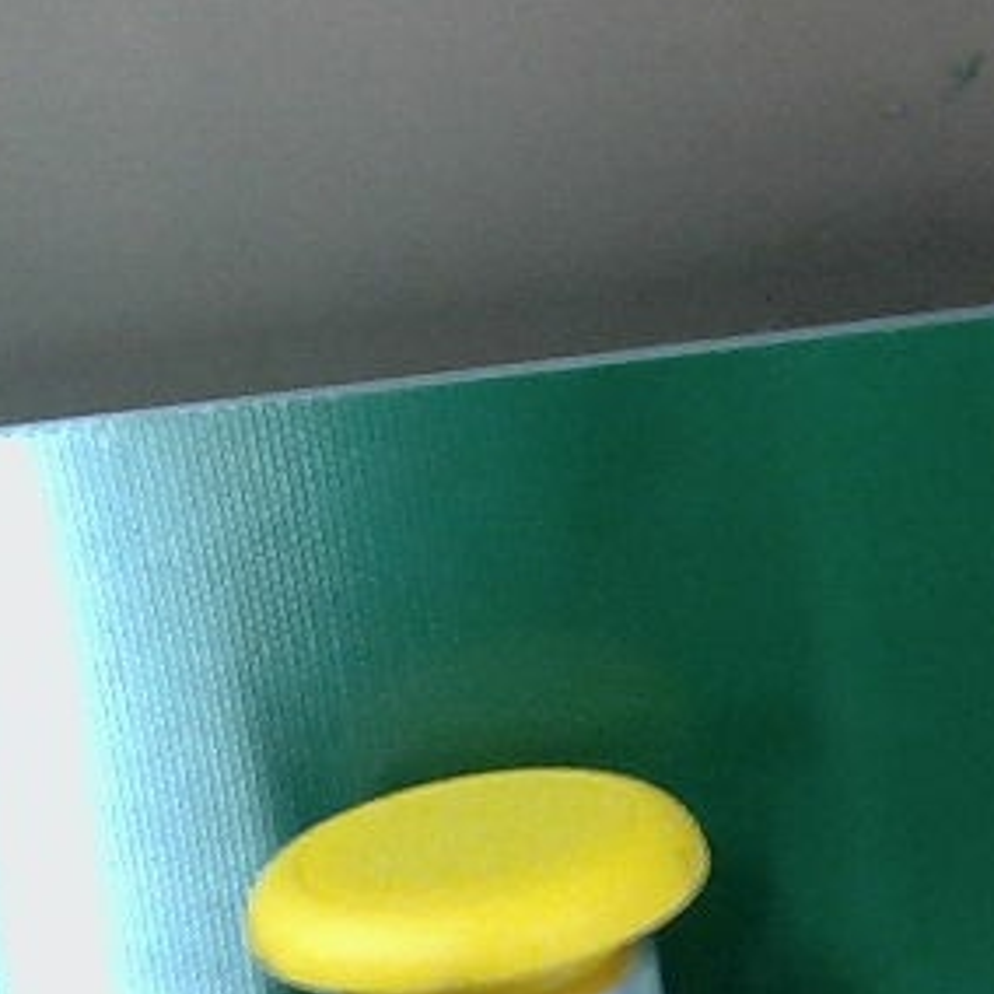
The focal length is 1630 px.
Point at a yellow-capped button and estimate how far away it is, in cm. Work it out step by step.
Pixel: (474, 894)
Edge pixels: (248, 929), (706, 864)
Span in pixels = sqrt((706 - 248)**2 + (929 - 864)**2) = 463 px
True span ~ 4.1 cm
Depth = focal length * true span / span in pixels = 1630 * 4.1 / 463 = 14.4 cm
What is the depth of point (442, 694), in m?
0.156
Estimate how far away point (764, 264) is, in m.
0.212
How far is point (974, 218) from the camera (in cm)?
20.8
